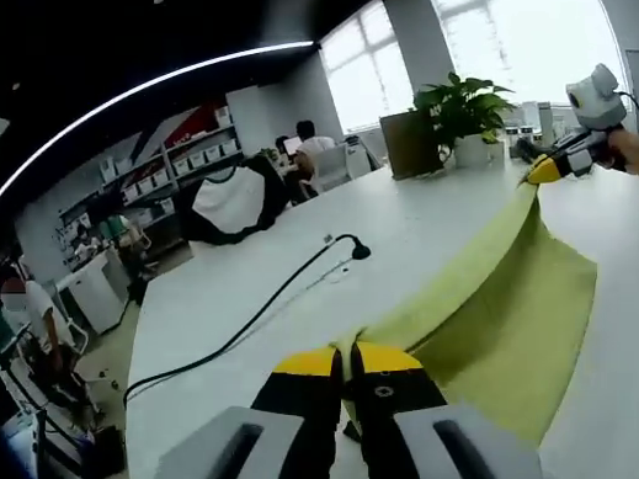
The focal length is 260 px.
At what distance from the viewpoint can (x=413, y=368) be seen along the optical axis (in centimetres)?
8.2

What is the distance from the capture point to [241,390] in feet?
0.924

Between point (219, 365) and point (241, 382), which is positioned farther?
point (219, 365)

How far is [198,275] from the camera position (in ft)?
2.329

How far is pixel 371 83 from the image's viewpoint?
3114 millimetres

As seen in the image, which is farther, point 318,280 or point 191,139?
point 191,139

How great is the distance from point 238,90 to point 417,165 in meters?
4.958

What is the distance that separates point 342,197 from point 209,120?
4.763 metres

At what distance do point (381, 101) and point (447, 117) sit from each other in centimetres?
283.8

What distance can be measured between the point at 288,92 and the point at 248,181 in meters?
4.988

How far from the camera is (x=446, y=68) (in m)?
2.011

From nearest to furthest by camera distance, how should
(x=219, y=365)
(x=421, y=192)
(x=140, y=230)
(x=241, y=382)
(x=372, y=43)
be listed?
(x=241, y=382), (x=219, y=365), (x=421, y=192), (x=372, y=43), (x=140, y=230)

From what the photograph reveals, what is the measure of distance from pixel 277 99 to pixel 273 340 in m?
5.558

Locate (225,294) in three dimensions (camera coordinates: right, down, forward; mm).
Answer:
(-209, 122, 540)

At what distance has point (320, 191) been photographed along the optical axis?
270.5 cm

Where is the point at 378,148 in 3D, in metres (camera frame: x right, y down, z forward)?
(0.484, -0.763, 2.032)

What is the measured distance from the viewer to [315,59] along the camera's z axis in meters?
3.794

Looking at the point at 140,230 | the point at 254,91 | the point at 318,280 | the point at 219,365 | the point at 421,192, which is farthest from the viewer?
the point at 254,91

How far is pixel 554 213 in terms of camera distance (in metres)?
0.368

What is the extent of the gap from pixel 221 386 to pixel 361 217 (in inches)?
21.49

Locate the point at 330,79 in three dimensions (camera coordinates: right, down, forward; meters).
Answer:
(0.119, -2.703, 3.791)

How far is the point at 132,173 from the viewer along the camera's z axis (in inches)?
155.95

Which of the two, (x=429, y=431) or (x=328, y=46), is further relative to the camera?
(x=328, y=46)
